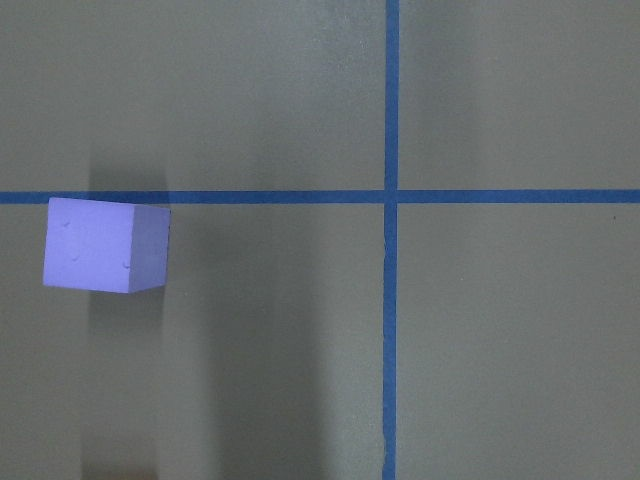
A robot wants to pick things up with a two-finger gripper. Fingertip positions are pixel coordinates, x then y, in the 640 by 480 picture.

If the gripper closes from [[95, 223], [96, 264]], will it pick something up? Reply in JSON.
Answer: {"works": false, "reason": "too_narrow"}

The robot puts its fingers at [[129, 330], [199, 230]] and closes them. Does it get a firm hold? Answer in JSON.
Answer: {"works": false, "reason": "slips"}

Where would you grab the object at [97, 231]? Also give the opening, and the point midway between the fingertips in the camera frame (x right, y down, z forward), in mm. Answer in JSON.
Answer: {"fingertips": [[82, 295], [149, 195]], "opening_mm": 90, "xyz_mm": [-149, 5, 340]}

